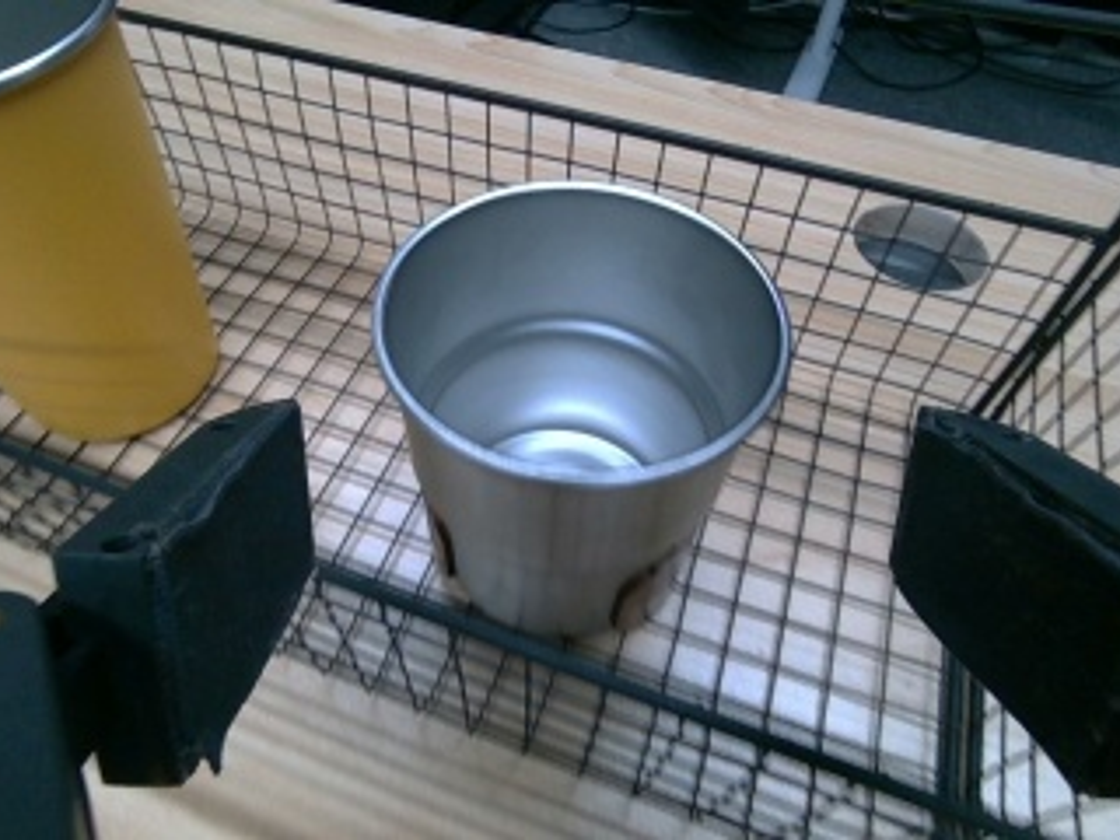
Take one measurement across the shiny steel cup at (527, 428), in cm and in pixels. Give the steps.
True size ≈ 10.1 cm
Edges: (445, 573), (658, 199)
Size in the image = √((658 − 445)² + (573 − 199)²) = 430 px
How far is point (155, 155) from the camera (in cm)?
18.9
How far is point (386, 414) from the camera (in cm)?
23.5
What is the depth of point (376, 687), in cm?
18.7
